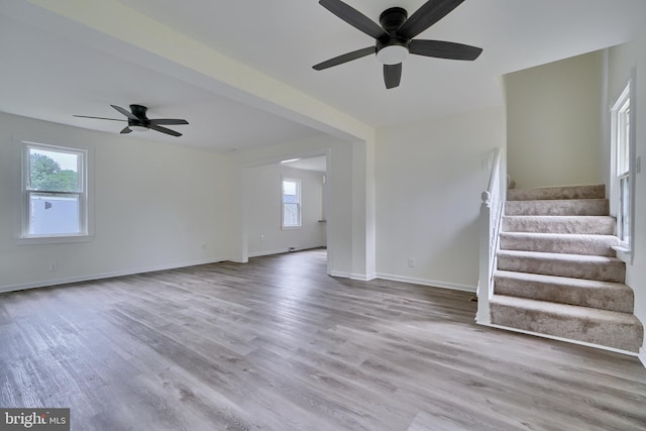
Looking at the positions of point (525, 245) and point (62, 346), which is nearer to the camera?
point (62, 346)

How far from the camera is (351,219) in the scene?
16.0 feet

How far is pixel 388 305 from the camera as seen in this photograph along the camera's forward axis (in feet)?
11.5

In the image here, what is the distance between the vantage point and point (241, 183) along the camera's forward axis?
6.70 m

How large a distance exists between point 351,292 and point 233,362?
217cm

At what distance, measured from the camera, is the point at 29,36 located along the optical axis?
89.7 inches

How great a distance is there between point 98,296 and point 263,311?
2.50 m

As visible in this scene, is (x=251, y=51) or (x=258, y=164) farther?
(x=258, y=164)

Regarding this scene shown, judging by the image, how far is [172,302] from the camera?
3686mm

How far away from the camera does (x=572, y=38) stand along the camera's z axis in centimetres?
237

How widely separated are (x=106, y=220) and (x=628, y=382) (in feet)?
22.0

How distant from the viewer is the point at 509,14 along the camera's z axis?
206 centimetres

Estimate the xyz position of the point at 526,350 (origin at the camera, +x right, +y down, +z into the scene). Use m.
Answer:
(1.65, 1.10, 2.33)

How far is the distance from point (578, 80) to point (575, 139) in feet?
3.01

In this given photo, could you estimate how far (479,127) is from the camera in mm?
3916

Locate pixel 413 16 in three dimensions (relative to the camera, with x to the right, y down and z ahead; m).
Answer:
(0.55, -1.20, 1.74)

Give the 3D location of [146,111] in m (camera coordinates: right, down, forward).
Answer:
(-2.41, -1.42, 3.92)

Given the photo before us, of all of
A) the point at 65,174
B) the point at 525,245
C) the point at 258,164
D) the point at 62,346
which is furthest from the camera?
the point at 258,164

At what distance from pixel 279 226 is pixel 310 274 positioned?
316 centimetres

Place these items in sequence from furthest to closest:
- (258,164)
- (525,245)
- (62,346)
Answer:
(258,164), (525,245), (62,346)

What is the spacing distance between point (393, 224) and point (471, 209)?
1.18 metres

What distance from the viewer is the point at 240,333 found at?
8.93 ft
